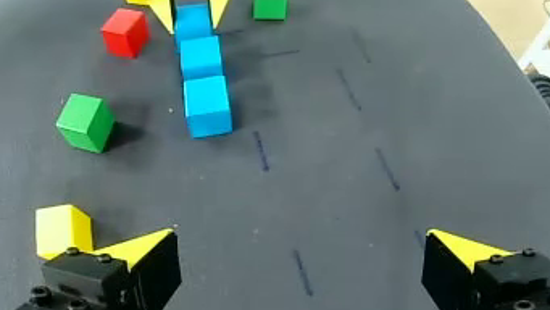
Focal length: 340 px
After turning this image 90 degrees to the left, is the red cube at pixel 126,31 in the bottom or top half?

Bottom

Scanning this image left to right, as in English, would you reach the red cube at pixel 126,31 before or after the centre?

Before

